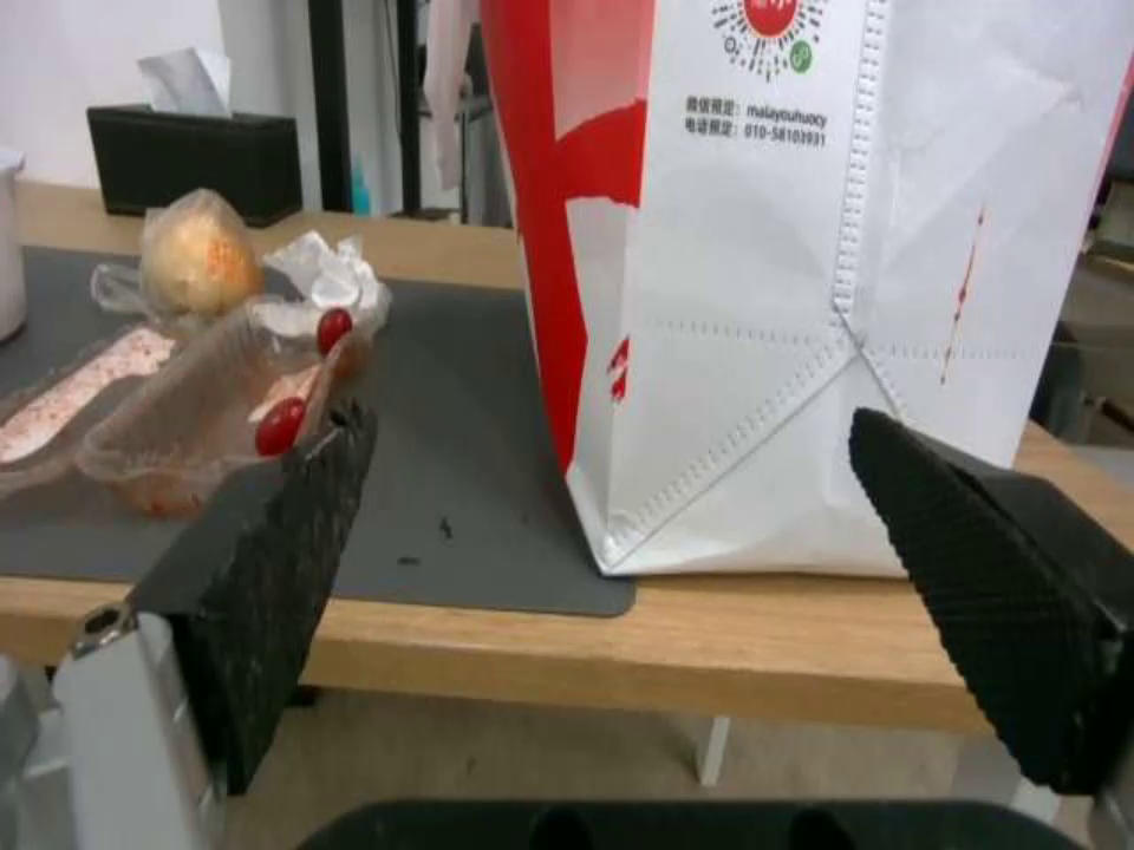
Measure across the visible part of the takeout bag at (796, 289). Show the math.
Actual size ~ 25.1 cm
Edge pixels: (527, 289), (1067, 289)
Size in pixels = 1067 - 527 = 540 px
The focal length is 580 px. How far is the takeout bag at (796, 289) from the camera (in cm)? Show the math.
Distance from the camera = focal length * actual size / size in pixels = 580 * 25.1 / 540 = 27.0 cm
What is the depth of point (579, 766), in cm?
110.5
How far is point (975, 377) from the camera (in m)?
0.267
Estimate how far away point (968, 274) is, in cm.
25.2
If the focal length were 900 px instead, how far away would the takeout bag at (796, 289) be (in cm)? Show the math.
Distance from the camera = focal length * actual size / size in pixels = 900 * 25.1 / 540 = 41.8 cm
